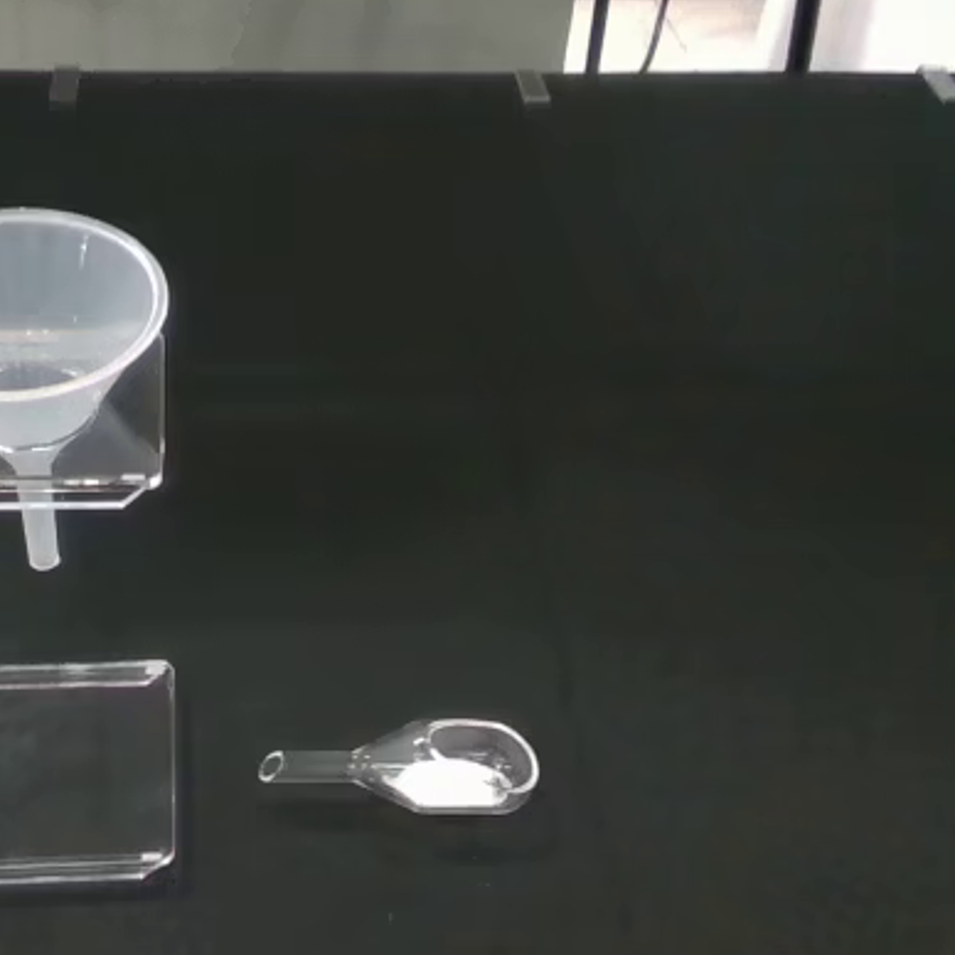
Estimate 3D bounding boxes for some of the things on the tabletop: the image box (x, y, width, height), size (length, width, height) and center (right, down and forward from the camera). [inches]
clear glass scoop: [258, 719, 281, 96]; [4.2, 1.1, 0.8]; [-1.2, 4.4, 22.8] in

